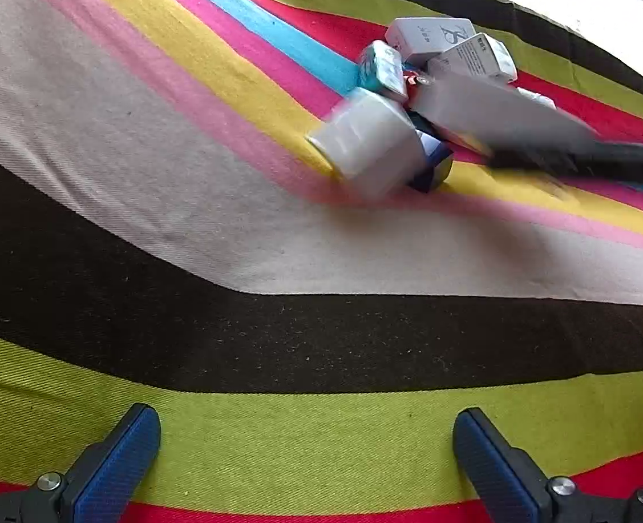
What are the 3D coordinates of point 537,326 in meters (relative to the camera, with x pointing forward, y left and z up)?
(0.138, -0.100, -0.027)

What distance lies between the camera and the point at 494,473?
2.99 inches

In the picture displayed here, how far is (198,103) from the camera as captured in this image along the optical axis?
0.461 feet

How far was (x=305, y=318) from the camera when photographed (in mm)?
135

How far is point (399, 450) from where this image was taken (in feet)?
0.34

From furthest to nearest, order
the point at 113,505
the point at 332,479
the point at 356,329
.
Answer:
the point at 356,329 → the point at 332,479 → the point at 113,505

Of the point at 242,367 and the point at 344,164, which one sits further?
the point at 344,164

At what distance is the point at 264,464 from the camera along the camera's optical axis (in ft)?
0.32

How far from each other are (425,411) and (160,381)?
0.09 m

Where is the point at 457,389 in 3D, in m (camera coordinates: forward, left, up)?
(0.118, -0.051, -0.046)

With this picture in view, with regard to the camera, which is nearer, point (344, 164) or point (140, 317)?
point (140, 317)

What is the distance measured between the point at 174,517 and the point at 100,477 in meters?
0.03

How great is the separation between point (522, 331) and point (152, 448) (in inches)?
6.04

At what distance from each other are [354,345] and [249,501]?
0.220ft

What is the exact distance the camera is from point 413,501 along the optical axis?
0.296 ft

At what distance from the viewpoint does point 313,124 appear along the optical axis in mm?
203

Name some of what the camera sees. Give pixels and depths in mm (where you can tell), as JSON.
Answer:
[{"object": "small white box", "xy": [368, 145]}, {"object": "dark blue box", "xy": [435, 168], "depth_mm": 188}, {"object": "striped cloth", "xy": [141, 253]}]

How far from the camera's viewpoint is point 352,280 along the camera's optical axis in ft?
0.49
